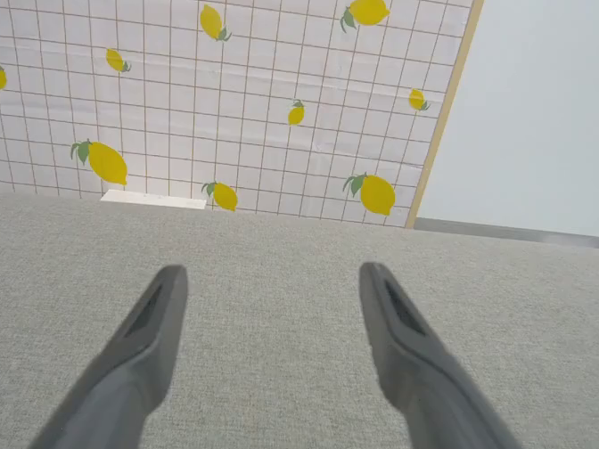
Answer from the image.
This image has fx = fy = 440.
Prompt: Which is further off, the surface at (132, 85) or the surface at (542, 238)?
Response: the surface at (542, 238)

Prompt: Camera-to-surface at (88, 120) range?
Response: 83.7 cm

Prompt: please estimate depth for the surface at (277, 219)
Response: 43.7 cm

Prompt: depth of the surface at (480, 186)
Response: 114.5 cm

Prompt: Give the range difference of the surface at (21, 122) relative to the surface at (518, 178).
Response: -31.7 cm

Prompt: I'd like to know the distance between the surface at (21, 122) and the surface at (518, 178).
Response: 113.4 cm

